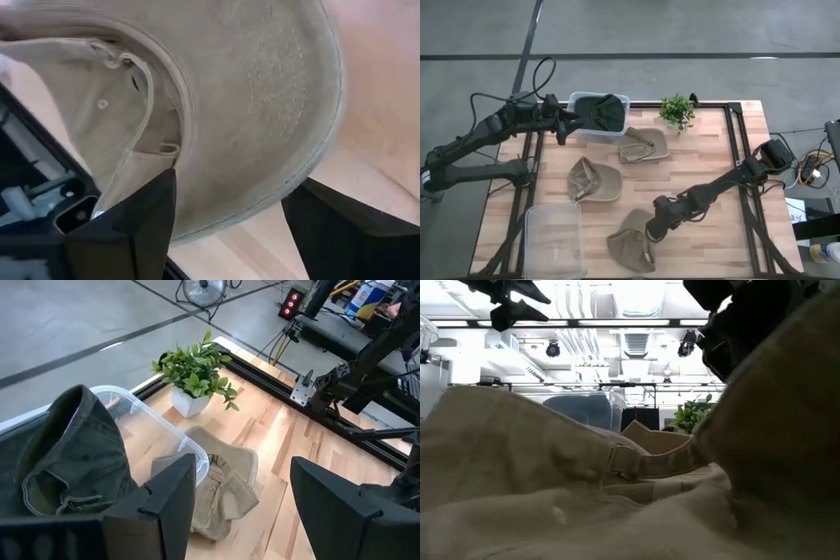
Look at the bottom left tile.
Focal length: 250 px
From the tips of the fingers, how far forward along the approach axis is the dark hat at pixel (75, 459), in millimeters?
About 179 millimeters.

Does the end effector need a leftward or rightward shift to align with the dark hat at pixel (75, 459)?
Left.

